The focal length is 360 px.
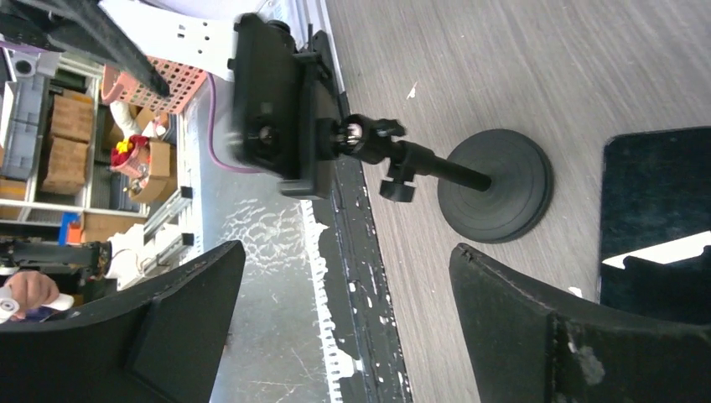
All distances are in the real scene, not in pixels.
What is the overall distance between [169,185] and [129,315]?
3196mm

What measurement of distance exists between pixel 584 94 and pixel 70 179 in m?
4.009

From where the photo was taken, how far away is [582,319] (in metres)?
0.069

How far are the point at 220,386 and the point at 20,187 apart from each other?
3.441 meters

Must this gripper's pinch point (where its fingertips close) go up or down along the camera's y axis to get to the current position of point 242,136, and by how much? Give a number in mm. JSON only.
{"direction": "up", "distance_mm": 52}

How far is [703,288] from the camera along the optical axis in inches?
9.59

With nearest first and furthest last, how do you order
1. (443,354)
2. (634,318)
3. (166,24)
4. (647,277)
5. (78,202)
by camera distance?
1. (634,318)
2. (647,277)
3. (443,354)
4. (166,24)
5. (78,202)

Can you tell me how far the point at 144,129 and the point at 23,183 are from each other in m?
1.030

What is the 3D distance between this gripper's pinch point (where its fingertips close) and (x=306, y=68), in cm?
11.5

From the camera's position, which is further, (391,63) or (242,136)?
(391,63)

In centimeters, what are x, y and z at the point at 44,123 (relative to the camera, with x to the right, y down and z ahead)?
(-273.4, -73.1, 319.3)

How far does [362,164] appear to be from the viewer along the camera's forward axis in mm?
492

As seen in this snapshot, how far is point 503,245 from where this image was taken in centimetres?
34.8

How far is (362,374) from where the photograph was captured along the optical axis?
44.1 centimetres

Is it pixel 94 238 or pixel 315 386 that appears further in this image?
pixel 94 238

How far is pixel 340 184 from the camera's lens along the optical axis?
1.680 feet

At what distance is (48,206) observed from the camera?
306.5cm

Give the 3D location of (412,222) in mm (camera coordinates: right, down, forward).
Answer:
(71, 20, 424)

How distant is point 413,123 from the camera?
0.440 m

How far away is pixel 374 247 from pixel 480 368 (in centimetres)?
34.2

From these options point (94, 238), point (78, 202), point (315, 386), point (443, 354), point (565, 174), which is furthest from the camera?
point (78, 202)

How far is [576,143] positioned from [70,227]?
3.837 m

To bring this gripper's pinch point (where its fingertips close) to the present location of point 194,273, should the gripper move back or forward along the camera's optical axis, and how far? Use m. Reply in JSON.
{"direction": "back", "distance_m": 0.043}

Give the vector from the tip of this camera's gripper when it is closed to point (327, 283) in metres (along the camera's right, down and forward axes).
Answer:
(-0.030, 0.089, 0.354)

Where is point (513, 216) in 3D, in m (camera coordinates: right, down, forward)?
(0.151, 0.010, 0.336)

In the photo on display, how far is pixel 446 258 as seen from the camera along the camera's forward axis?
1.270 ft

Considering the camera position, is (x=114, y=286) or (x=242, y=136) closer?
(x=242, y=136)
